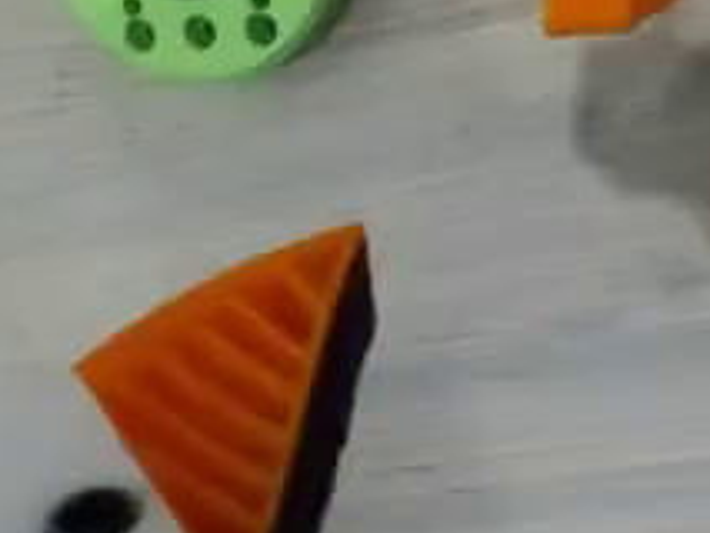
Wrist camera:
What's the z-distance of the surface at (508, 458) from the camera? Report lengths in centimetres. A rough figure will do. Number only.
40
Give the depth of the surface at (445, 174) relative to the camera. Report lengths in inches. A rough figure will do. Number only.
15
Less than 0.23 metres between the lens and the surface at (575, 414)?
no
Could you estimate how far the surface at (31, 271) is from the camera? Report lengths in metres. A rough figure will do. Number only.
0.44
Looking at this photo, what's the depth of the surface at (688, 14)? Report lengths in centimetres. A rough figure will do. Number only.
34
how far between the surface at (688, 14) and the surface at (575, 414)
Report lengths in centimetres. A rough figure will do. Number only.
13
